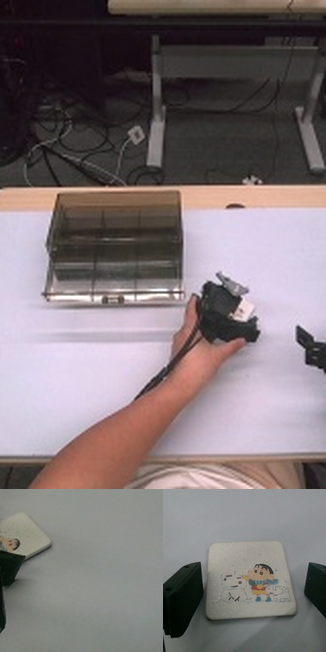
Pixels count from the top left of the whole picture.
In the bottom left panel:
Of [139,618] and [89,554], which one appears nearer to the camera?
[139,618]

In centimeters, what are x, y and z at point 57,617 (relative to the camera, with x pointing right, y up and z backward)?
(-1.5, -3.0, -17.5)

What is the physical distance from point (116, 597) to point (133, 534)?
66mm

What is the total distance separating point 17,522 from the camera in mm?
238

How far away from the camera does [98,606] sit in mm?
176

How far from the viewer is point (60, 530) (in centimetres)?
23.2

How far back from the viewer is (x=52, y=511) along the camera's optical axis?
25.3 cm

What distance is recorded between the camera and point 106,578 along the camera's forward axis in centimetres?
19.0

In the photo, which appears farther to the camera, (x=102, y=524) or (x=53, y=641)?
(x=102, y=524)

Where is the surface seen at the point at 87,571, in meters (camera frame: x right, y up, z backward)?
(0.005, -0.001, -0.197)

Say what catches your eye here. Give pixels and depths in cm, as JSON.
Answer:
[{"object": "card", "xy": [25, 534], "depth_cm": 22.6}]

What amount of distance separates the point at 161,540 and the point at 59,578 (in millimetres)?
88

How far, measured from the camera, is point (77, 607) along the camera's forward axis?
17.8cm

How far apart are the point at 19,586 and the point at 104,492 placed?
13.3 cm

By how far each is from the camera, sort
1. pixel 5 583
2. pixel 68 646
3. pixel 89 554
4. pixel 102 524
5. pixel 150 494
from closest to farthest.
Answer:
pixel 68 646 → pixel 5 583 → pixel 89 554 → pixel 102 524 → pixel 150 494

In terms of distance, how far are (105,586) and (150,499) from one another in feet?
0.372

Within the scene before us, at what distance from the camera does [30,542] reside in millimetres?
218

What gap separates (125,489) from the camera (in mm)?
263
